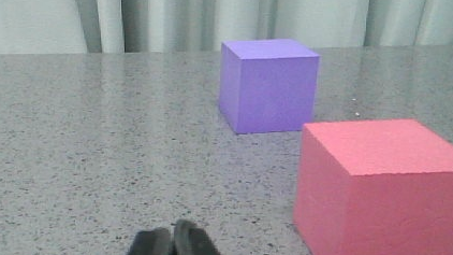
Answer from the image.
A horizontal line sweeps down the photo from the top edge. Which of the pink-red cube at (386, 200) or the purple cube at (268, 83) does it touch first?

the purple cube

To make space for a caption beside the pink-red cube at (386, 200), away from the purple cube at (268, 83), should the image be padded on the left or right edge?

right

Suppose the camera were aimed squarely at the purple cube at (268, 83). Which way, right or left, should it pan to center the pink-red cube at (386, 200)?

right

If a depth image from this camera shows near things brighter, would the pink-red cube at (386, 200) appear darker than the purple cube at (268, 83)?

no

